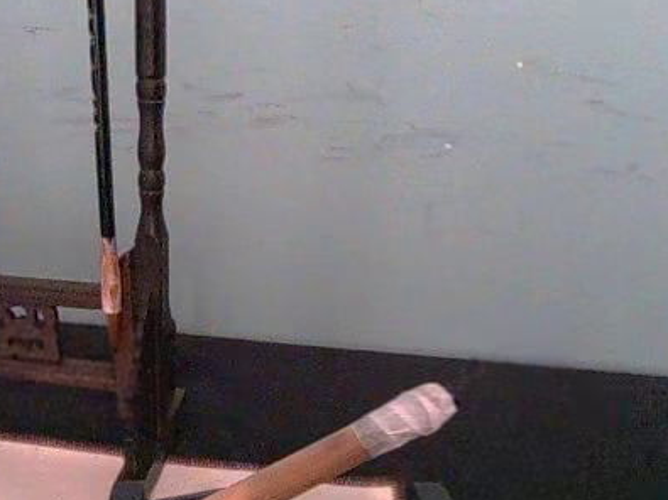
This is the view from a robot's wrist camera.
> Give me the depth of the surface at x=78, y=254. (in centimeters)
The camera is 49.0cm from the surface at x=78, y=254.
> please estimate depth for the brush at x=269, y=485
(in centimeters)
22.1cm, roughly.
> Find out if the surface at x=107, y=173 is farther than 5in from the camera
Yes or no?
yes
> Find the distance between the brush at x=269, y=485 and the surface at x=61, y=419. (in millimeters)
I'd say 213mm.
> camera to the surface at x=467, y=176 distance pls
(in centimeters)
About 45.9cm from the camera.
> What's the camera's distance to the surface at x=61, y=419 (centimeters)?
Maybe 37.9cm.
